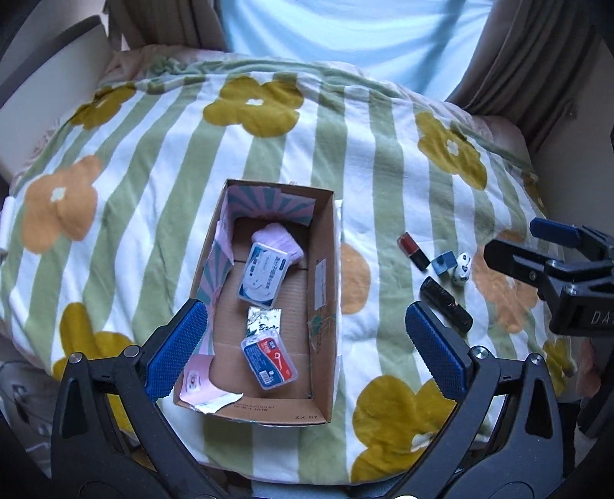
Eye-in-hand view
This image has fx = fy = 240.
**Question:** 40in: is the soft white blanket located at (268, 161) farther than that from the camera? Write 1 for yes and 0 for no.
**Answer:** 0

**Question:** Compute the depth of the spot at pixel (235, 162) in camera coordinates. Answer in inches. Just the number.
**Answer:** 17.6

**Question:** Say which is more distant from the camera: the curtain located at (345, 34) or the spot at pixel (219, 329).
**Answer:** curtain located at (345, 34)

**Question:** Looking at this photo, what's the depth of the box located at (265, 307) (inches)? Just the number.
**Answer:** 12.7

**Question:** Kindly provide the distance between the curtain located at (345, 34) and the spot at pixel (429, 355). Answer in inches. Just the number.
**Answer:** 43.2

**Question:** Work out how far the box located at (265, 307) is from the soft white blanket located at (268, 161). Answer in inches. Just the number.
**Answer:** 11.4

